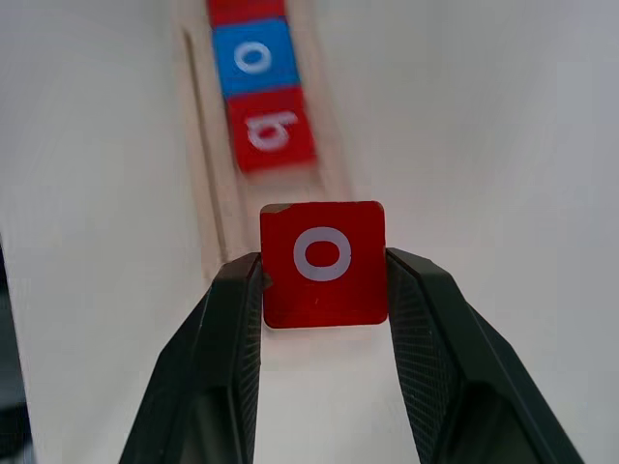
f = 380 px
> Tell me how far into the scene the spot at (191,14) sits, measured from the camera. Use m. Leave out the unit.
0.176
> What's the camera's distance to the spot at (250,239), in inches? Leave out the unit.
6.4
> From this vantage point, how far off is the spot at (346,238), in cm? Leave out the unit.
9.9
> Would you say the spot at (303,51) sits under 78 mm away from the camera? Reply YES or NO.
NO
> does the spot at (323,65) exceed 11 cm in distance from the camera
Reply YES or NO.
YES
